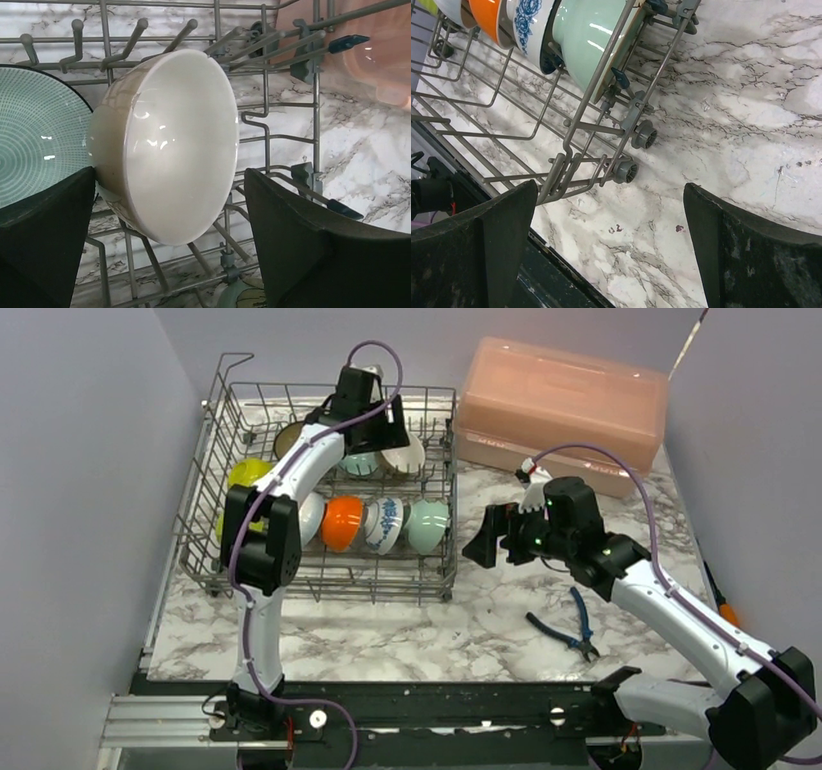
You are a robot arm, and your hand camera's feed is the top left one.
> In this wrist-cam shot, is the teal bowl @ (0, 150) on the left or the right side of the fingers? Tell me briefly.
Confirmed: left.
> Depth to the teal bowl @ (0, 150), please. I need it in cm. Tell me briefly.
18.4 cm, roughly.
